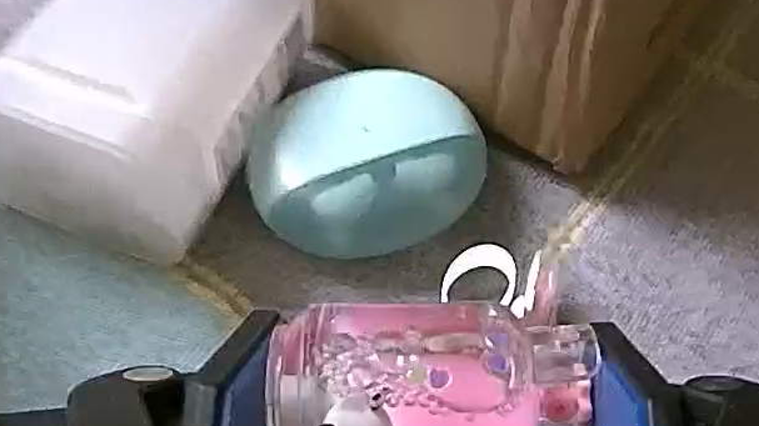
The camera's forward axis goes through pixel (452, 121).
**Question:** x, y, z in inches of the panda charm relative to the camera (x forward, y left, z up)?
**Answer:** (4.7, 0.2, -1.6)

